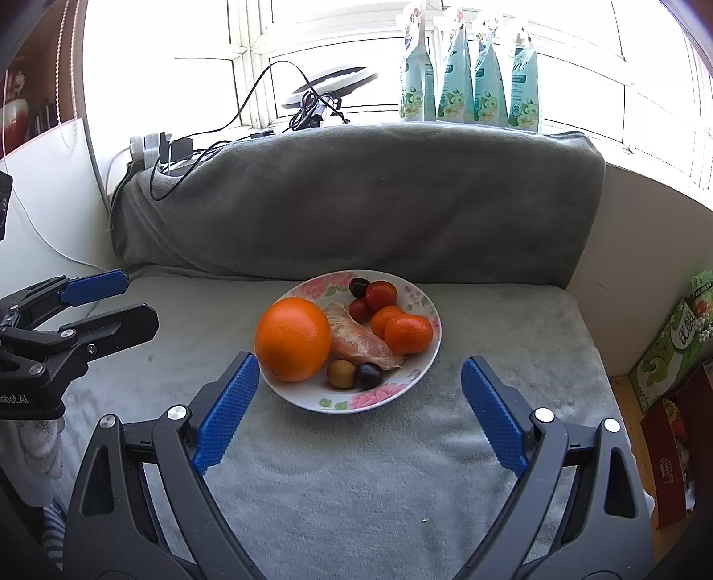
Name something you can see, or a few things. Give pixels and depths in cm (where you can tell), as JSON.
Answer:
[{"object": "floral plate", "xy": [415, 379], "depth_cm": 20.0}, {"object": "small yellowish fruit", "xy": [341, 374], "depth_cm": 22.4}, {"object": "green box", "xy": [673, 353]}, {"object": "grey blanket-covered backrest", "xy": [357, 201], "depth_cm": 29.7}]

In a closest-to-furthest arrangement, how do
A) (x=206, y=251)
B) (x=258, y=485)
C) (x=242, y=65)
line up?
(x=258, y=485)
(x=206, y=251)
(x=242, y=65)

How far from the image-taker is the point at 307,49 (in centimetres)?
76.7

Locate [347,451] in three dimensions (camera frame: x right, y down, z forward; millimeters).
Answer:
(-8, 132, 185)

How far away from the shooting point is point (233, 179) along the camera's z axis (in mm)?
288

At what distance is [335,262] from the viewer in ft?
1.173

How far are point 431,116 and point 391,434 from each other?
441 millimetres

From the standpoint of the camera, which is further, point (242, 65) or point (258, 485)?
point (242, 65)

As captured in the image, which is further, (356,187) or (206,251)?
(206,251)

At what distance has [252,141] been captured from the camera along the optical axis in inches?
11.03

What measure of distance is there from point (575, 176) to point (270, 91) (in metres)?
1.109

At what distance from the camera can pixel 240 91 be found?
822 mm

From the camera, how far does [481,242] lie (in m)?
0.295

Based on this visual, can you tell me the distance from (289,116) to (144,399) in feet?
3.598

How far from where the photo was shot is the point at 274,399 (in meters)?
0.229

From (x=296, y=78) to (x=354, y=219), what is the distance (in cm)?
95.8

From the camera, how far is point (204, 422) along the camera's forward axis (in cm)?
6.6

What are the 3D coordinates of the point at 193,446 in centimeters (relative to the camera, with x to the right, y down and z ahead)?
(-4.9, 4.9, 5.9)
